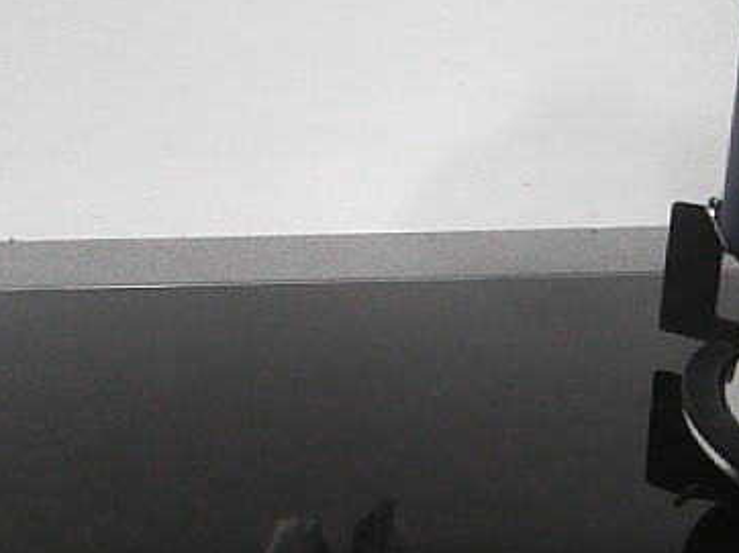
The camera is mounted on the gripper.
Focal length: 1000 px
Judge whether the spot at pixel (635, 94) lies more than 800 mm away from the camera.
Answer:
Nope.
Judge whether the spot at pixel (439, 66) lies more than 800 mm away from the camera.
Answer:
Nope.
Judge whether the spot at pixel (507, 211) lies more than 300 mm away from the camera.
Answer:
Yep.
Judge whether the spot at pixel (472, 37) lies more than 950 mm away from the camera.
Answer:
Nope.
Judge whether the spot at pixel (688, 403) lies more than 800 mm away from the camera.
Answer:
Nope.
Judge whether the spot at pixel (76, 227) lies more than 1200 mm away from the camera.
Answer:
Nope.
